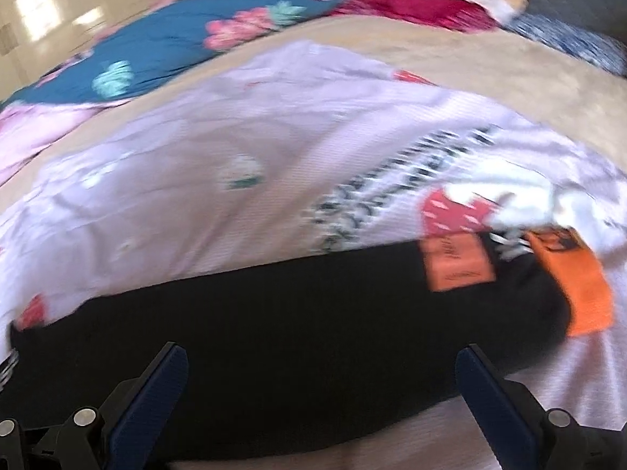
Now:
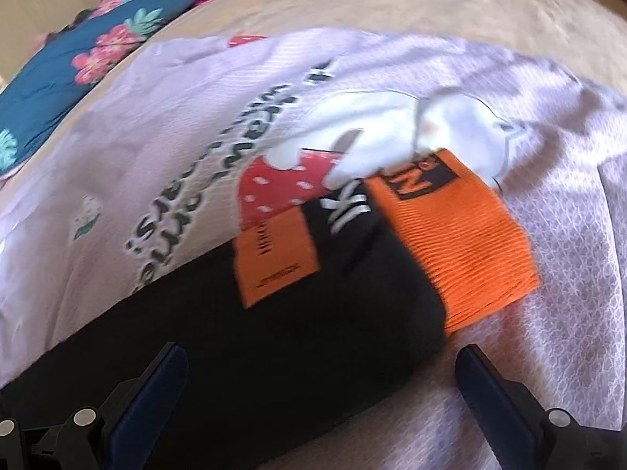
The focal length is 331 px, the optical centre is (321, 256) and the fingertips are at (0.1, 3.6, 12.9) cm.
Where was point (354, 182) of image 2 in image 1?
[518, 230]
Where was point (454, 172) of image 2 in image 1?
[579, 244]
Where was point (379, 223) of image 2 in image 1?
[536, 261]
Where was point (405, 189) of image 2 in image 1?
[550, 245]
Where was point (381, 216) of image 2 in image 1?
[538, 257]
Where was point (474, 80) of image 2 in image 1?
[591, 183]
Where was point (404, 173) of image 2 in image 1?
[548, 234]
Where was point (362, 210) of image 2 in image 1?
[527, 250]
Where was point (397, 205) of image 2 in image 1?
[546, 253]
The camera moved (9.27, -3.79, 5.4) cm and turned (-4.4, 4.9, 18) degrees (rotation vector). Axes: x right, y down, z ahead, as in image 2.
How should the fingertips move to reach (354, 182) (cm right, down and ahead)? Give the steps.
Match in image 1: (518, 230)
Lens distortion: too large to triangulate
Depth ~ 16.3 cm
Right of the camera = (x - centre x) * depth / focal length = (354 - 321) * 16.3 / 331 = 1.6 cm
Down from the camera = (y - centre y) * depth / focal length = (182 - 256) * 16.3 / 331 = -3.6 cm
Offset = (right, down, depth) - fingertips = (1.6, -3.6, 16.3) - (0.1, 3.6, 12.9) = (1.5, -7.2, 3.4) cm
Between the fingers? no
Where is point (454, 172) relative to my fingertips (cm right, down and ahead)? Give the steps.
Match in image 1: (579, 244)
Lens distortion: too large to triangulate
Depth ~ 14.3 cm
Right of the camera ~ 6.3 cm
Down from the camera ~ -3.9 cm
Offset = (right, down, depth) - fingertips = (6.3, -3.9, 14.3) - (0.1, 3.6, 12.9) = (6.2, -7.5, 1.4) cm
Between the fingers? no
